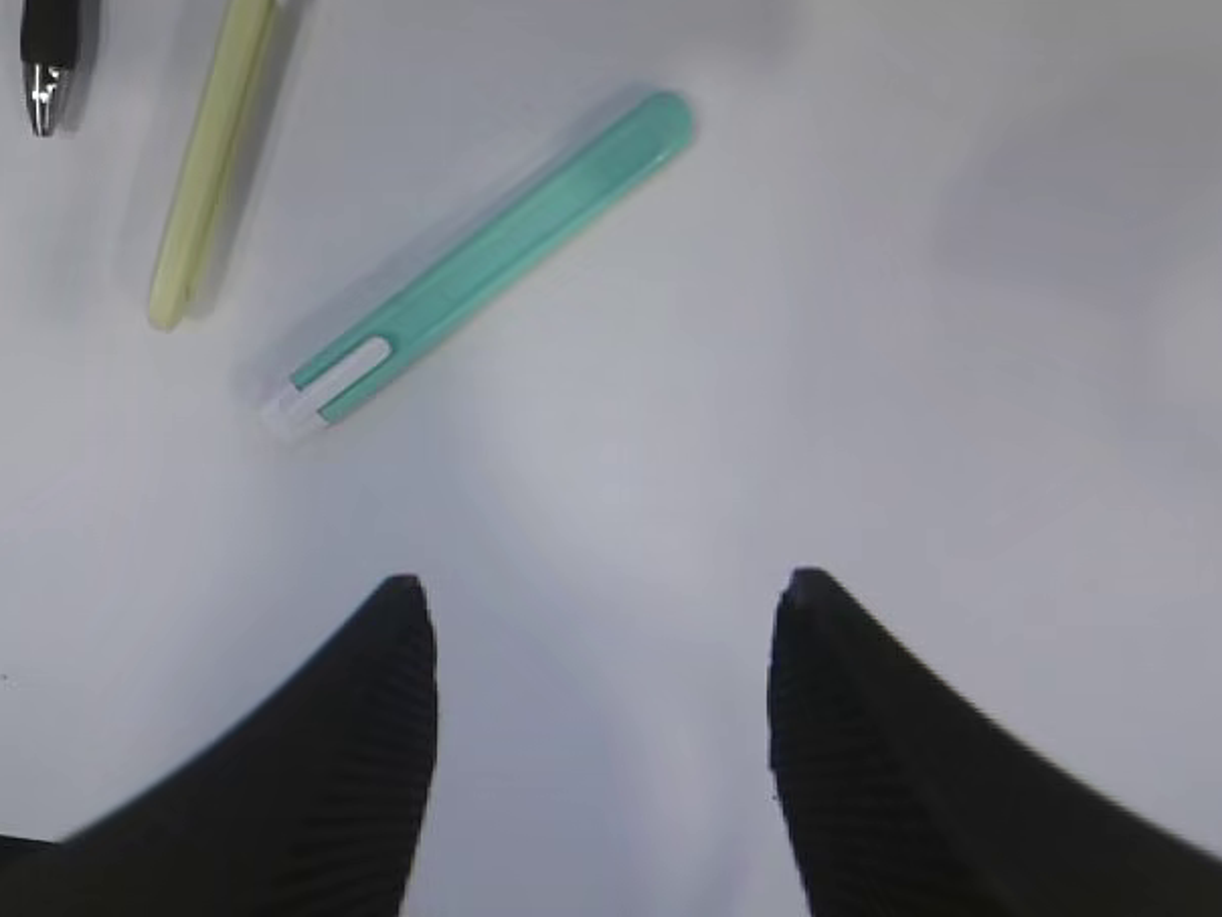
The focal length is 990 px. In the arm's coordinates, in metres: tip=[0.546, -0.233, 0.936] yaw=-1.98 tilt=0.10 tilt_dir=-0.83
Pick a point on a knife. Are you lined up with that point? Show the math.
Knife: pixel (486, 254)
Spot straight below the gripper: (564, 308)
Error right in the image ≈ -0.019 m
Error up in the image ≈ 0.016 m
Image right, in the arm's axes = (cos(yaw), sin(yaw)) = (cos(-1.98), sin(-1.98)) = (-0.398, -0.917)
Image up, in the arm's axes = (-sin(yaw), cos(yaw)) = (0.917, -0.398)
Move = error right × image right + error up × image up = -0.019 × (-0.398, -0.917) + 0.016 × (0.917, -0.398) = (0.022, 0.011) m
New position = tip + move = (0.546, -0.233) + (0.022, 0.011) = (0.568, -0.222) m
Length of the move = √(0.022² + 0.011²) = 0.025 m
Lined up (within 0.02 m)? 0.025 ≥ 0.02, so no
